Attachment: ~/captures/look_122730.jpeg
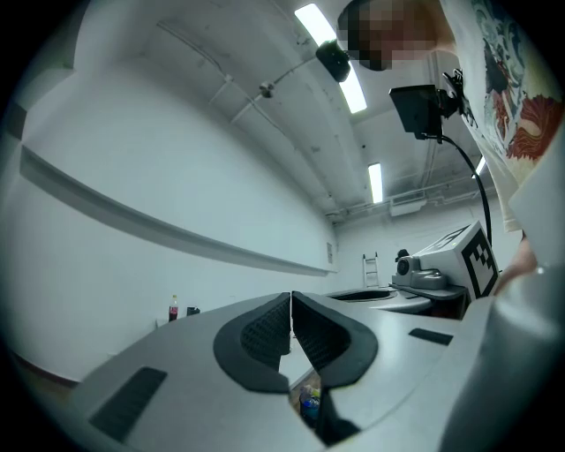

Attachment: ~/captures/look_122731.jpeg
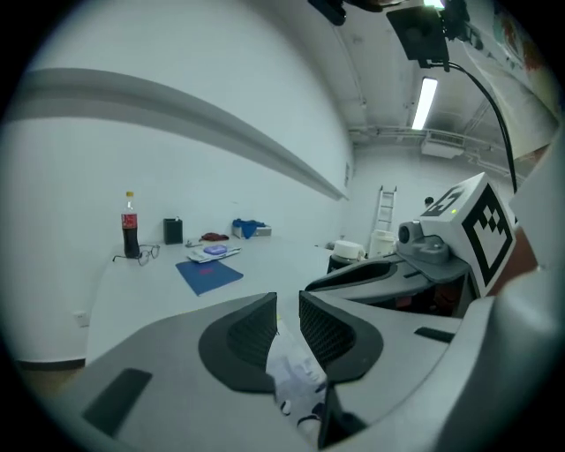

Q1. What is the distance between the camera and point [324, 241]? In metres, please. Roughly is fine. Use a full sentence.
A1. From the look of it, point [324, 241] is 2.6 m from the camera.

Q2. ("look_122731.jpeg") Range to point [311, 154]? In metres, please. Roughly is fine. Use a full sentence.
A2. From where the picture was taken, point [311, 154] is about 1.4 m away.

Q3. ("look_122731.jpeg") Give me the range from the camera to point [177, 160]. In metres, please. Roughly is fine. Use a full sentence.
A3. The z-distance from the camera to point [177, 160] is 0.6 m.

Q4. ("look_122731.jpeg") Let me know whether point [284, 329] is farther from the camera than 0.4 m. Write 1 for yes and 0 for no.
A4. 0

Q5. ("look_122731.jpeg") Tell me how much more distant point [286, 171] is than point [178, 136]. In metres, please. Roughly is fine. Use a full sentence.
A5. How much farther point [286, 171] is than point [178, 136] from the camera: 0.8 m.

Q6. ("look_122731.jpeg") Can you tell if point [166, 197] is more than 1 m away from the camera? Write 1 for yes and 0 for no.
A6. 0

